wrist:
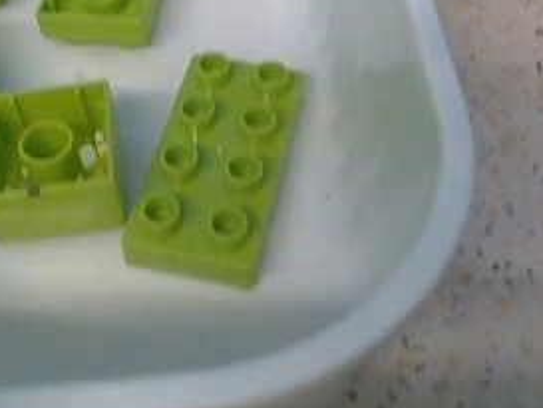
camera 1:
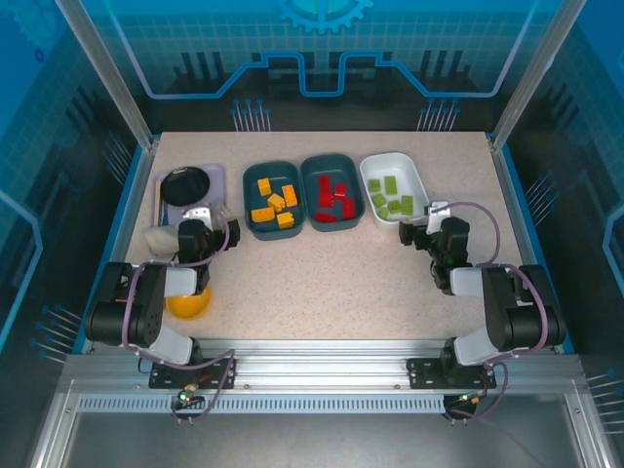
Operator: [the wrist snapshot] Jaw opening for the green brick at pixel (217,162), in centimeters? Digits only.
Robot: 3.1
